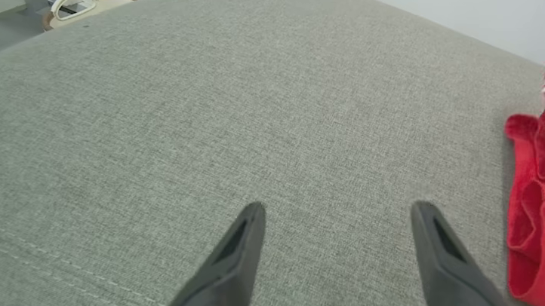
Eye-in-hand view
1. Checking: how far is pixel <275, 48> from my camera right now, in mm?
It's roughly 286 mm from the lens.
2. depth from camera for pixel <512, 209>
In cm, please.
Around 18 cm.
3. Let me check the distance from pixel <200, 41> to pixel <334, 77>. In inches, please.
About 4 in.
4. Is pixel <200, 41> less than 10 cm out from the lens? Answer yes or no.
No.
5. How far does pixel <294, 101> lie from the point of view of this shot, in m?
About 0.24 m.
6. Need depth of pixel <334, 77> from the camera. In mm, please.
Close to 264 mm.
